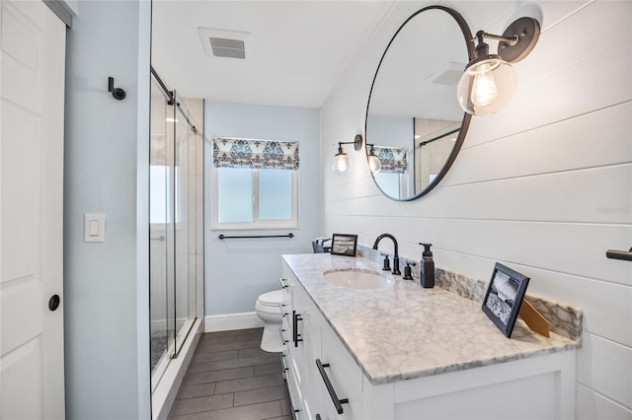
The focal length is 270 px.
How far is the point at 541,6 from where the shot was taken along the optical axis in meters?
0.78

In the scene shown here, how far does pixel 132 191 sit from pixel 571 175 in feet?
4.69

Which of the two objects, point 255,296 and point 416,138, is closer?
point 416,138

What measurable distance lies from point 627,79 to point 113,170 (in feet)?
5.10

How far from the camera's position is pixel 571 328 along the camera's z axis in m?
0.70

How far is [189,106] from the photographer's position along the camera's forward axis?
2.66m

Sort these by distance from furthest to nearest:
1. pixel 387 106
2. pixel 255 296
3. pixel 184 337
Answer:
pixel 255 296, pixel 184 337, pixel 387 106

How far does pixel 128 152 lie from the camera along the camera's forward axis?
1069 millimetres

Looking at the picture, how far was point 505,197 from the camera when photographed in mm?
892

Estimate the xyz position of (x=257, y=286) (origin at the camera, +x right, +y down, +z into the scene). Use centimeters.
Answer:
(-61, 79, 282)

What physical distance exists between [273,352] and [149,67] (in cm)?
212

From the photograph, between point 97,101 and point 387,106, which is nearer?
point 97,101

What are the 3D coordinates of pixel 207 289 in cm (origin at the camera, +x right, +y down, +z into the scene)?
(-108, 79, 272)

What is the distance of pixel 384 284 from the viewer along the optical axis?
133 cm

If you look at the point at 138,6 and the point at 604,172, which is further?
the point at 138,6

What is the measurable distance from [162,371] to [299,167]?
2.07 m

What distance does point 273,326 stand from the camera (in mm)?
2348

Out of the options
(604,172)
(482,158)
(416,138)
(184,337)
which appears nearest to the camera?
(604,172)

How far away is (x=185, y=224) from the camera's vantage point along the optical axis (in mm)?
2330

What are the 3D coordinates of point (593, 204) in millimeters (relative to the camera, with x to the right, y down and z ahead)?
(678, -13, 667)

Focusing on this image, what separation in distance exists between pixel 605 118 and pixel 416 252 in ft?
2.78

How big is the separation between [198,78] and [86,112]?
4.80 feet

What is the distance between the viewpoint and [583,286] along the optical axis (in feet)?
2.26
